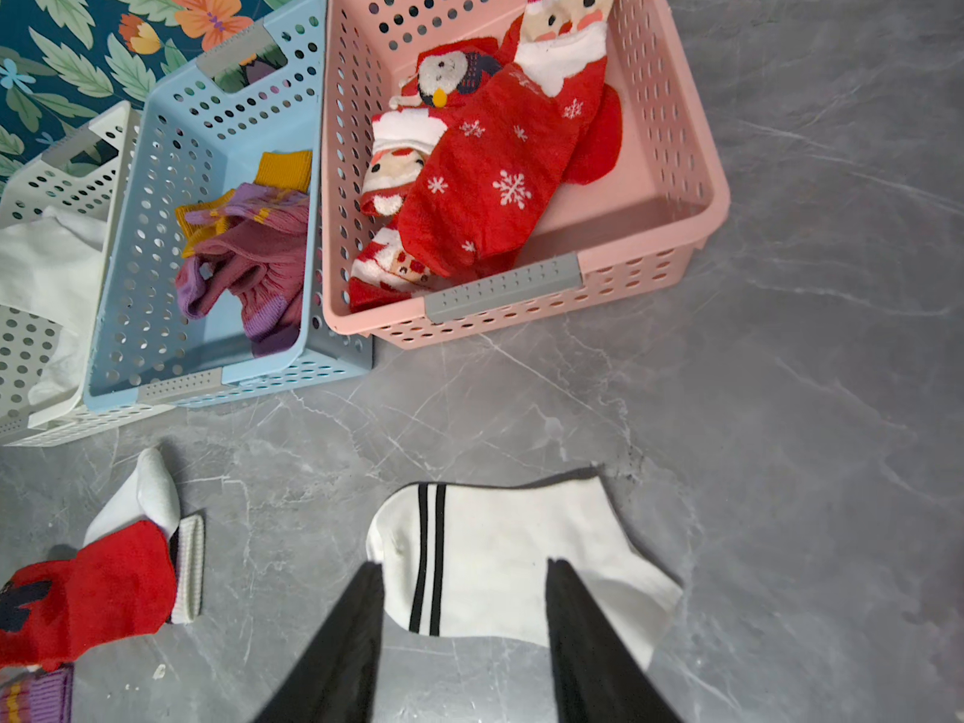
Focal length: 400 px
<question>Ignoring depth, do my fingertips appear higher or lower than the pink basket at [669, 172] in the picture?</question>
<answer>Lower</answer>
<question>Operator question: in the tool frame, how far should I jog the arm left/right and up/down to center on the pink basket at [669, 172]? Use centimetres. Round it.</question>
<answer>right 12 / up 7</answer>
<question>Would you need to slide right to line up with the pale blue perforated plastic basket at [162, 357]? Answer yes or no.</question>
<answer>No</answer>
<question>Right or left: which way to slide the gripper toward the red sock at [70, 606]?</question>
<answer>left</answer>
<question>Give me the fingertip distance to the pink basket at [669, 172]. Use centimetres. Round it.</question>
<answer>24</answer>
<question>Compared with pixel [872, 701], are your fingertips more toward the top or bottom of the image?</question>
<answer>Top</answer>
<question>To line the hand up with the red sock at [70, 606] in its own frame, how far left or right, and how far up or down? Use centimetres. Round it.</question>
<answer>left 32 / down 24</answer>
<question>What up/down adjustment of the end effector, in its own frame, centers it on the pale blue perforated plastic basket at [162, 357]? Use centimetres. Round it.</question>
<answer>down 7</answer>
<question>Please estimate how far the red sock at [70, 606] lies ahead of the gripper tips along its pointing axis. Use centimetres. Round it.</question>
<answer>15</answer>
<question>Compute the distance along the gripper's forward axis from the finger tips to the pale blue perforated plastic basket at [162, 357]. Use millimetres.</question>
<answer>250</answer>
